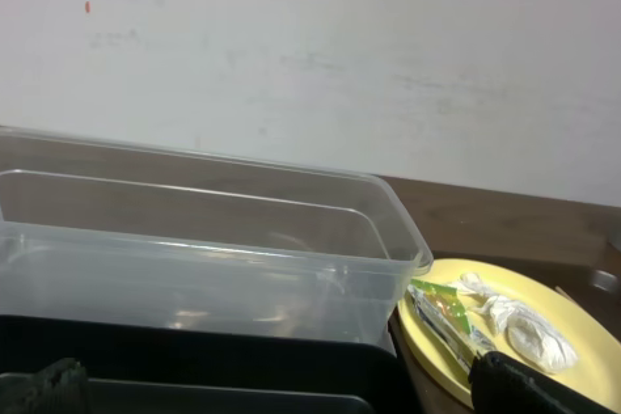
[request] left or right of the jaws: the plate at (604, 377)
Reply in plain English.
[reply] Right!
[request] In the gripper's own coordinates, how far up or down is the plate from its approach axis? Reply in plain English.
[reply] Approximately 17.8 cm down.
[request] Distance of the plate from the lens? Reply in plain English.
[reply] It's roughly 32.8 cm from the lens.
